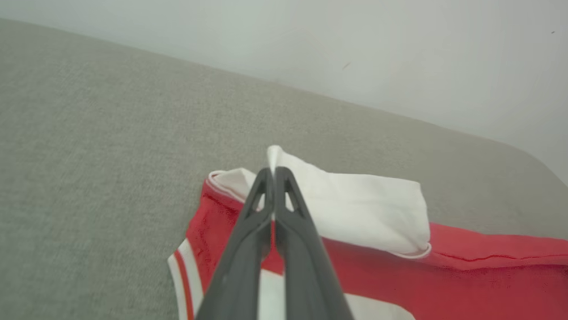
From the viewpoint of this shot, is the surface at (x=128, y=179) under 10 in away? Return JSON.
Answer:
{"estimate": true}
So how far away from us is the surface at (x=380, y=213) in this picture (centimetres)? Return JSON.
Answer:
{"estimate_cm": 16.5}
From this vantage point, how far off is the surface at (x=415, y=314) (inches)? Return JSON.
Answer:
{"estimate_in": 7.8}
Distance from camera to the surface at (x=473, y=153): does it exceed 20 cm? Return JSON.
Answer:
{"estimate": true}
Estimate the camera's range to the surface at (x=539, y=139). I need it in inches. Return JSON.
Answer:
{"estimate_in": 30.0}
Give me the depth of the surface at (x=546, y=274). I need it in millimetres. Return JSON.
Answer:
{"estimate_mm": 276}
